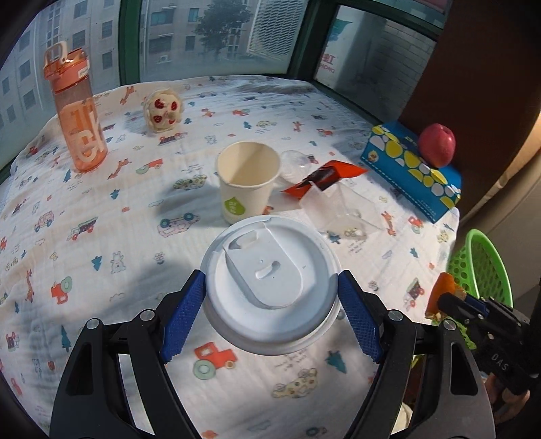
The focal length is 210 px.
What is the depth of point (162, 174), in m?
0.28
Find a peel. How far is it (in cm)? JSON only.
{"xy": [444, 288], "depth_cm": 13.6}
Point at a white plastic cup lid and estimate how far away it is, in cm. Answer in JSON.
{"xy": [271, 283], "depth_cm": 11.1}
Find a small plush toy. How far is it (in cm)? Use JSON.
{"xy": [162, 109], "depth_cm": 29.8}
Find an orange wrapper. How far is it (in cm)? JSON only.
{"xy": [325, 179], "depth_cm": 24.3}
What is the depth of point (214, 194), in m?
0.28
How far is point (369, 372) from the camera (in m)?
0.16
